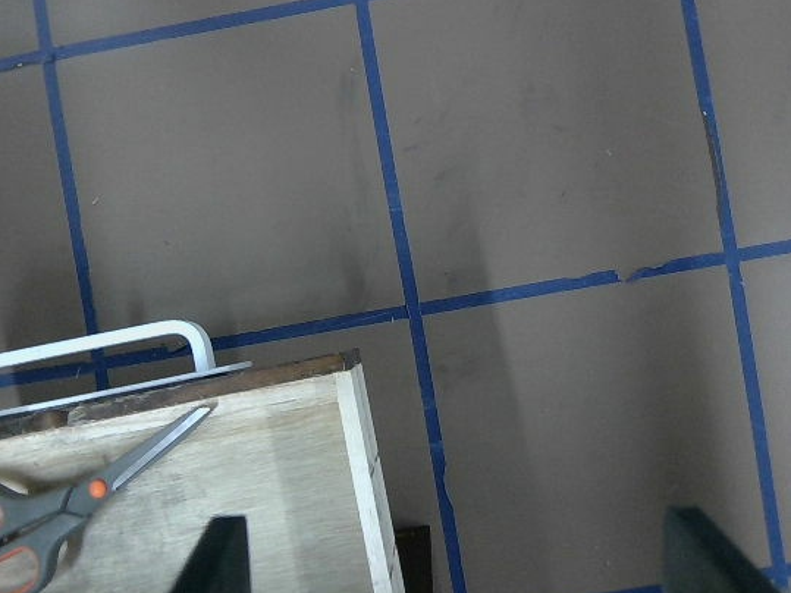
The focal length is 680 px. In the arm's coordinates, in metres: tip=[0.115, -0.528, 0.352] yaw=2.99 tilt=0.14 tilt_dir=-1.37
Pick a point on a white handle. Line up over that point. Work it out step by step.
White handle: at (200, 345)
Spot straight below the gripper: (441, 369)
Offset right in the picture ≈ -0.132 m
Offset up in the picture ≈ 0.029 m
Picture right, in the arm's axes = (cos(yaw), sin(yaw)) = (cos(2.99), sin(2.99)) = (-0.989, 0.151)
Picture up, in the arm's axes = (-sin(yaw), cos(yaw)) = (-0.151, -0.989)
Move = offset right × picture right + offset up × picture up = -0.132 × (-0.989, 0.151) + 0.029 × (-0.151, -0.989) = (0.126, -0.049) m
Target = tip + move = (0.115, -0.528) + (0.126, -0.049) = (0.241, -0.577) m
Length of the move = √(0.126² + (-0.049)²) = 0.135 m
Lined up before moving (within 0.02 m)? 0.135 ≥ 0.02, so no
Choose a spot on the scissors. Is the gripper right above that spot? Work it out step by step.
Scissors: at (18, 532)
Spot straight below the gripper: (441, 369)
Offset right in the picture ≈ -0.227 m
Offset up in the picture ≈ -0.068 m
Picture right, in the arm's axes = (cos(yaw), sin(yaw)) = (cos(2.99), sin(2.99)) = (-0.989, 0.151)
Picture up, in the arm's axes = (-sin(yaw), cos(yaw)) = (-0.151, -0.989)
Move = offset right × picture right + offset up × picture up = -0.227 × (-0.989, 0.151) + (-0.068) × (-0.151, -0.989) = (0.235, 0.033) m
Target = tip + move = (0.115, -0.528) + (0.235, 0.033) = (0.350, -0.495) m
Length of the move = √(0.235² + 0.033²) = 0.237 m
Lined up (within 0.02 m)? 0.237 ≥ 0.02, so no
